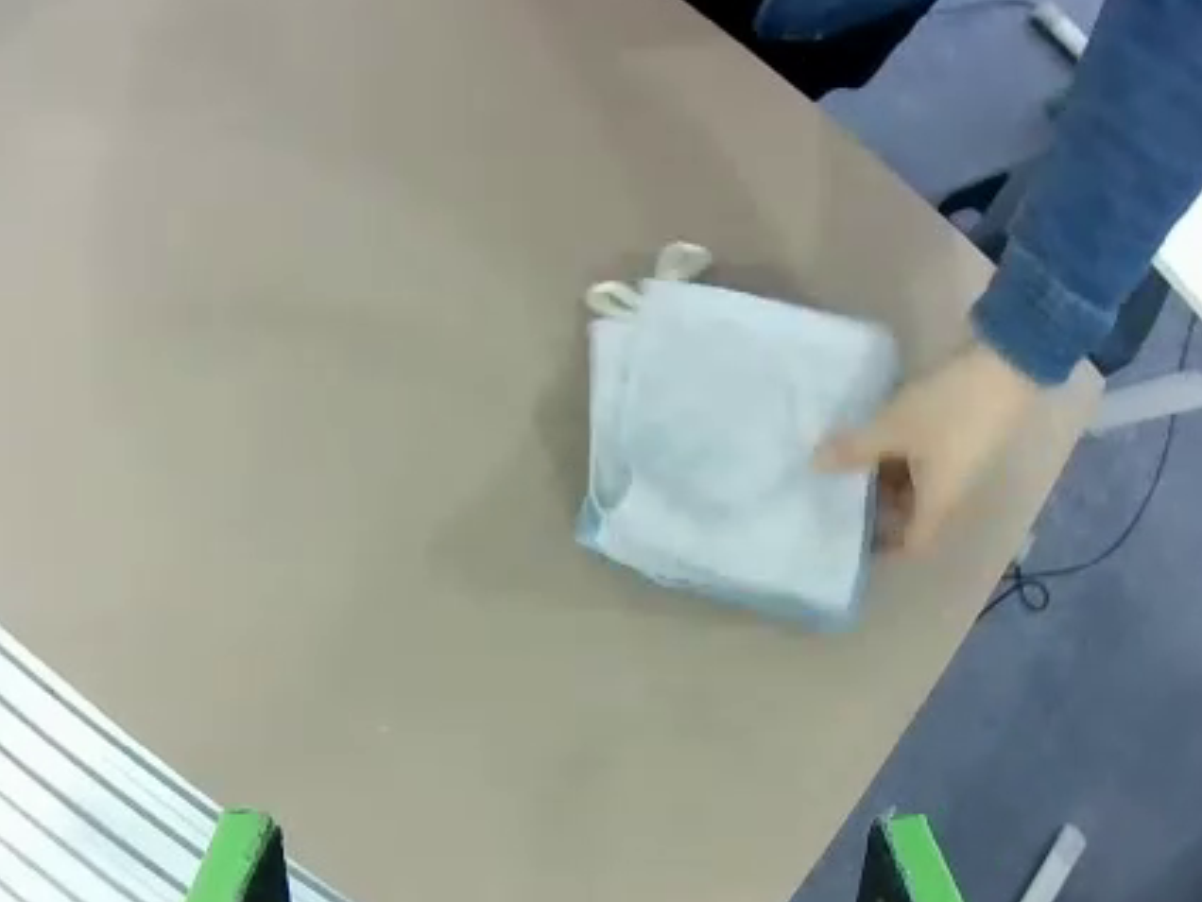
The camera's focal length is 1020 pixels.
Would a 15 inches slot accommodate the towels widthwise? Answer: Yes
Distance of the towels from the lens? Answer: 22.8 inches
